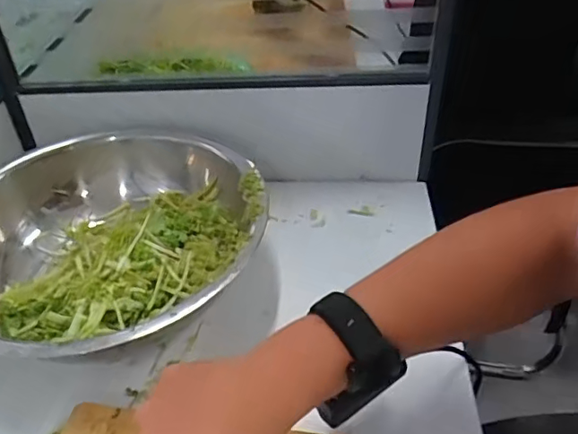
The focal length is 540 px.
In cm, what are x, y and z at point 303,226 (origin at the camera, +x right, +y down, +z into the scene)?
(1.6, 1.1, 62.0)

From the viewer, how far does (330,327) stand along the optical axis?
1.149ft

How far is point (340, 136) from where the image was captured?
0.654 meters

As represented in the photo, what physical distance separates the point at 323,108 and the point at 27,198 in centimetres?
33.3

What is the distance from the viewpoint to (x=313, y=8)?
0.638 m

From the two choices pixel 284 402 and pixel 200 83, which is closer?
pixel 284 402

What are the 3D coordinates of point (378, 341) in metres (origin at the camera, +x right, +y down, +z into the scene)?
(0.056, 0.078, 0.344)

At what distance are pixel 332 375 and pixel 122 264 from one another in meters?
0.249

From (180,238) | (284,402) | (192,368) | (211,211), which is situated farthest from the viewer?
(211,211)

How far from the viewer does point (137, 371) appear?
0.482 meters

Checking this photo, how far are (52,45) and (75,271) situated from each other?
0.891 feet

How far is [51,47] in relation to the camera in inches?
24.02

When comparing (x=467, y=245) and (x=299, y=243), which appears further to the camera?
(x=299, y=243)

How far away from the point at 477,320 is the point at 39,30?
54.2 cm

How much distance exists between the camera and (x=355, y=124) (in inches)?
25.23

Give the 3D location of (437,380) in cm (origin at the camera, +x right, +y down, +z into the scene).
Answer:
(12.4, 13.6, 46.2)

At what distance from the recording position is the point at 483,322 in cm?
37.0

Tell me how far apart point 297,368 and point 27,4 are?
1.631 ft

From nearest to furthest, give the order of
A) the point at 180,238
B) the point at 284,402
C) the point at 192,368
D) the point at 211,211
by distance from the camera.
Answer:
the point at 284,402, the point at 192,368, the point at 180,238, the point at 211,211

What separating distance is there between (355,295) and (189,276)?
18.3 cm

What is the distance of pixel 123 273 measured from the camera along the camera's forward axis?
1.617ft

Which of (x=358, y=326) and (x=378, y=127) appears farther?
(x=378, y=127)

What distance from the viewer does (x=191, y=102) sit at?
2.049 ft
